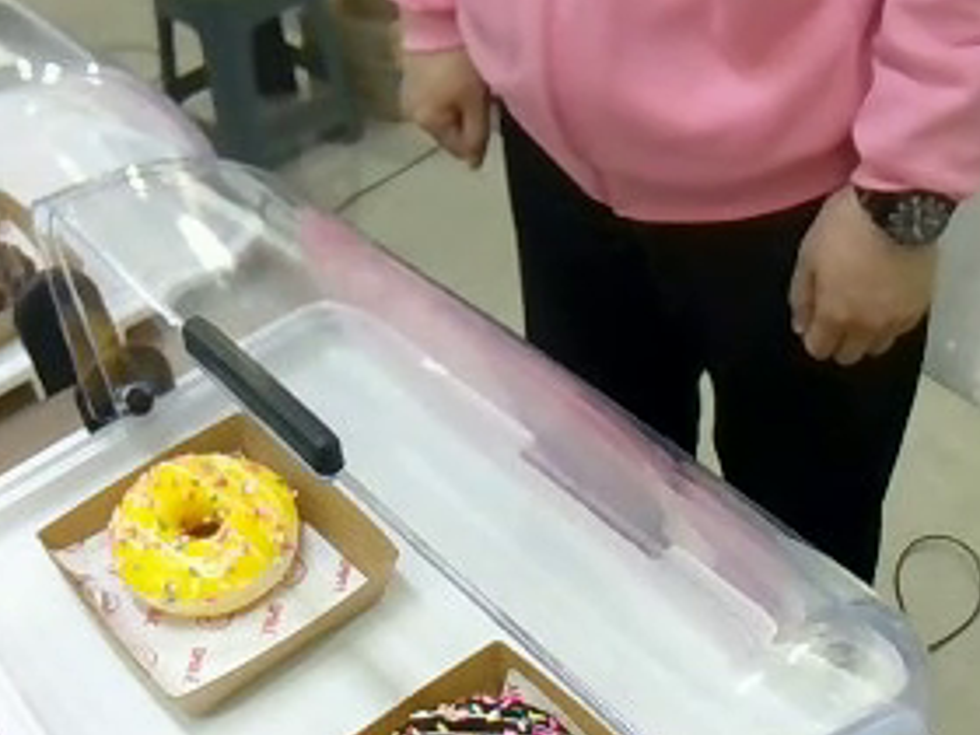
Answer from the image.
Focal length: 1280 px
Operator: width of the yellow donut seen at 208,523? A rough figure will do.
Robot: 9 centimetres
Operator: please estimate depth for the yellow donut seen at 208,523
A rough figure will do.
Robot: 63 centimetres
